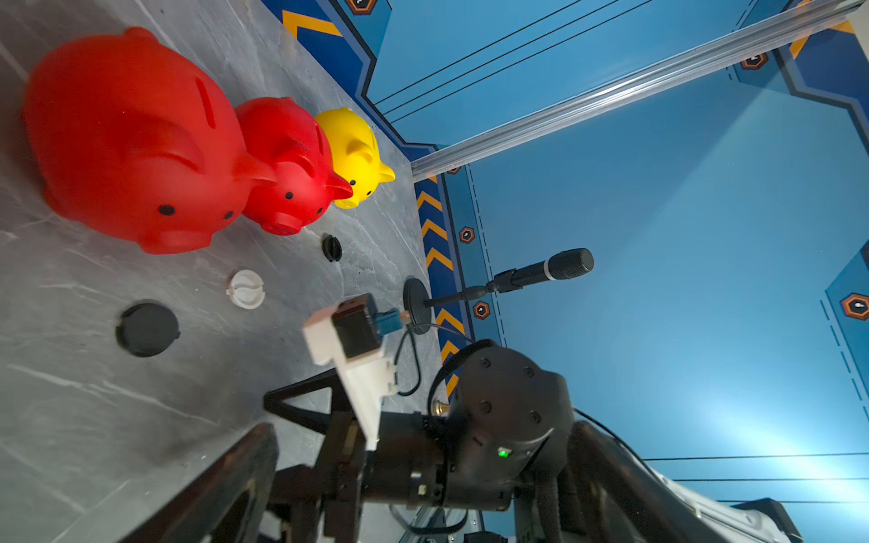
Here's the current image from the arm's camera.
(1) Calculate the end-effector-frame translation, excluding approach, that aligns the gripper with the red piggy bank at pixel (285, 138).
Solution: left by 11.8 centimetres, up by 6.2 centimetres
(2) The red piggy bank at pixel (285, 138): how far in front of the fingers, along the direction the hand points?
Solution: 21.4 centimetres
